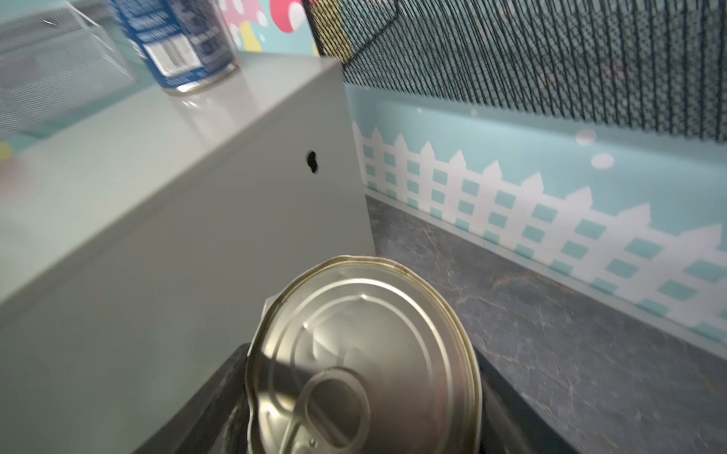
Would you say the spot at 404,375 lies more than 0.17 metres from where the camera is? Return JSON. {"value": false}
Which is nearer to us in this shot, the spot at 384,130 or the navy can near 362,361? Return JSON. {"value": "navy can near 362,361"}
How much is the distance from the navy can near 362,361 to the spot at 188,378 (metres)? Return JSON. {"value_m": 0.232}
